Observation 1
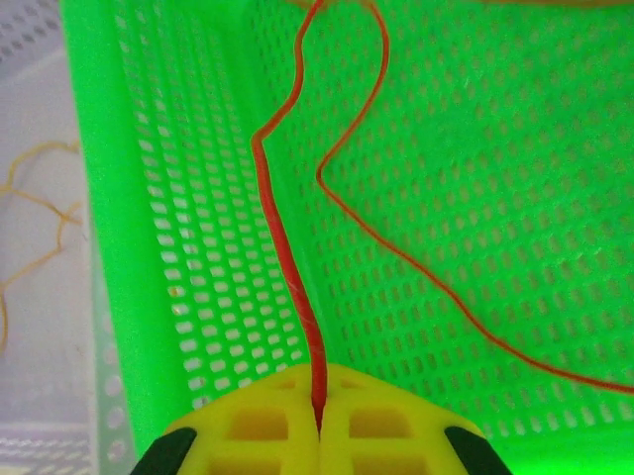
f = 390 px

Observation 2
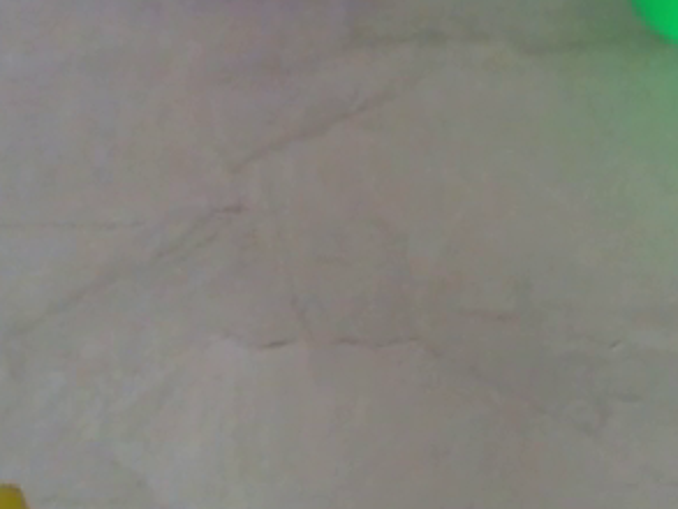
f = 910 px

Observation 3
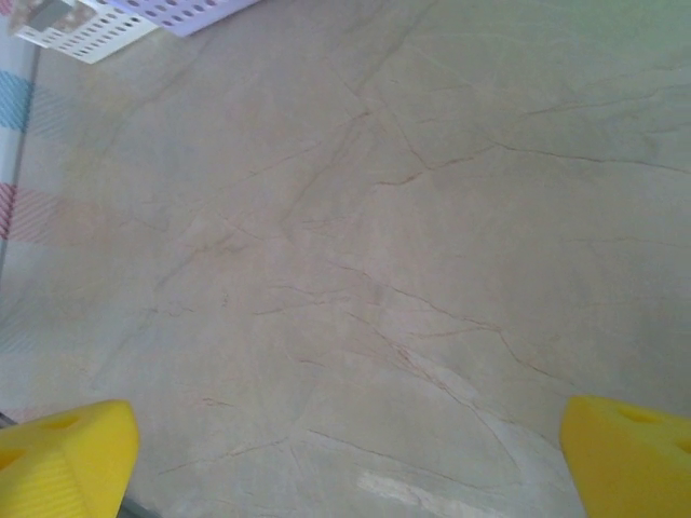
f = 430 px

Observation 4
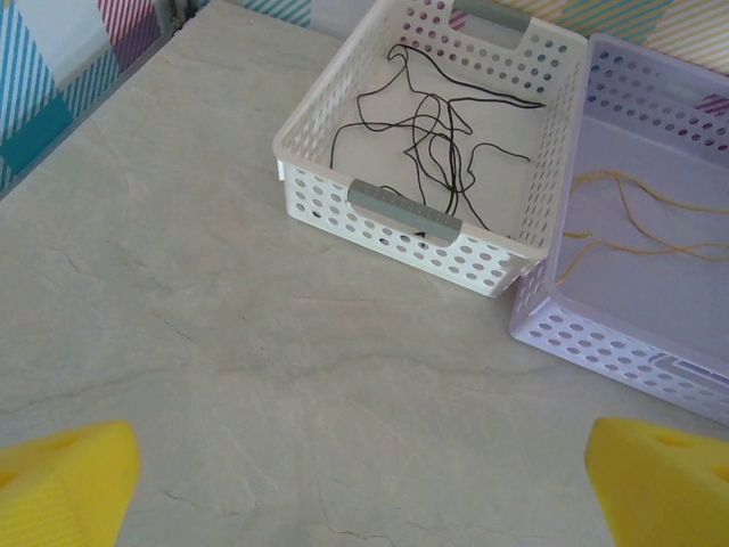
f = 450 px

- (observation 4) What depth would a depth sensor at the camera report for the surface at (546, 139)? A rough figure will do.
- Roughly 17 inches from the viewpoint.
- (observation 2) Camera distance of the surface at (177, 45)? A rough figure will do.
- The surface at (177, 45) sits about 14 inches away.
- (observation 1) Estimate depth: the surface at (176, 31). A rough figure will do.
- It's 8 inches away.
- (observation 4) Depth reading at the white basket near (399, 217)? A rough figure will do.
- It's 12 inches away.
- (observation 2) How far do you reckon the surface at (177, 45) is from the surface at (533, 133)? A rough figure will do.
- Best guess: 6 inches.
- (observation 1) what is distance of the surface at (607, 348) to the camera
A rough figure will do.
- 6 inches from the camera.
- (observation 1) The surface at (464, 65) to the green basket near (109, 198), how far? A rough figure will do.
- ~7 inches
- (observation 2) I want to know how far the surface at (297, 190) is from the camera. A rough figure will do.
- The surface at (297, 190) sits about 13 inches away.
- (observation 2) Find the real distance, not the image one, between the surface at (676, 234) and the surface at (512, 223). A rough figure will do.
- About 2 inches apart.
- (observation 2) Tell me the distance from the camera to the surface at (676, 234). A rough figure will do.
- About 11 inches.
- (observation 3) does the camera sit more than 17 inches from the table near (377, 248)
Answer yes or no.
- No.
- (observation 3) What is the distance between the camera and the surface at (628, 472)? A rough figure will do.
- Looks like 3 inches.
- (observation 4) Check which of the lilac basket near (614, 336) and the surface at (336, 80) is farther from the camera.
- The surface at (336, 80), I'd say.
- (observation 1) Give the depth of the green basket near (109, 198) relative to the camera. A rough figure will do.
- Close to 6 inches.
